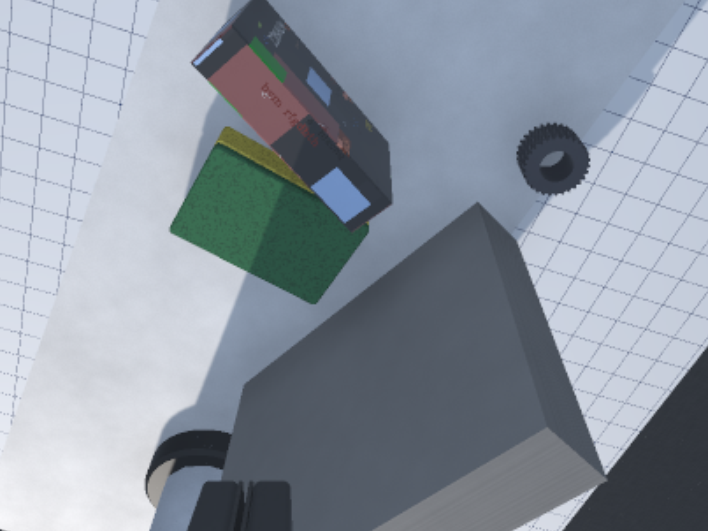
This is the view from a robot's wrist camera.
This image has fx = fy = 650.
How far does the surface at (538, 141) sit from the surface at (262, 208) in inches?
5.7
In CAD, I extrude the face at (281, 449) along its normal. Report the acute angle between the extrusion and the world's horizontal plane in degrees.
0
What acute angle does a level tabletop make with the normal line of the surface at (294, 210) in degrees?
90
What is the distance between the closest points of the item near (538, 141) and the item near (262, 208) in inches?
3.3
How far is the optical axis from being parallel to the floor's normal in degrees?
33
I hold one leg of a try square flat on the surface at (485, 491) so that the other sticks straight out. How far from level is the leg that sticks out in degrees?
90
